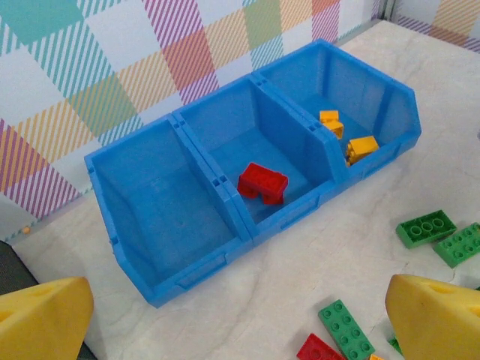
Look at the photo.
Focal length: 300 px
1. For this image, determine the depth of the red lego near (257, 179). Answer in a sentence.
The camera depth at the red lego near (257, 179) is 17.4 inches.
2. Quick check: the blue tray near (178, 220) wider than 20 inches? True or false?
False.
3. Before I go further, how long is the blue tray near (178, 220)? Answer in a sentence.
The actual length of the blue tray near (178, 220) is close to 17.9 inches.
